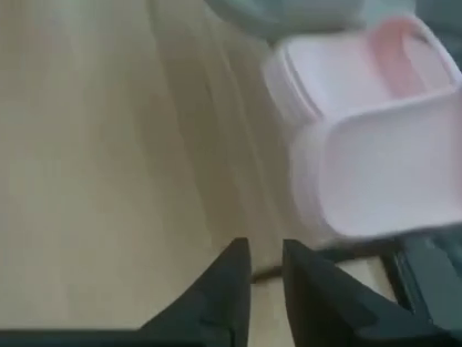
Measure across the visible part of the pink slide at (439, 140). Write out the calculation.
Actual size ≈ 8.1 cm
Endpoints: (434, 93), (449, 224)
Size in the image = sqrt((449 - 434)^2 + (224 - 93)^2) = 132 px
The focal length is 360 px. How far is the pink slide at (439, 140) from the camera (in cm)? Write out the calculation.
Distance = focal length * actual size / size in the image = 360 * 8.1 / 132 = 22.1 cm
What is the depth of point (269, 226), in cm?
40.2
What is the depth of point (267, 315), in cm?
36.8
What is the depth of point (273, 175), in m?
0.428
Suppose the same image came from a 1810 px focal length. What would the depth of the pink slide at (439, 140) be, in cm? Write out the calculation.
Distance = focal length * actual size / size in the image = 1810 * 8.1 / 132 = 111.1 cm
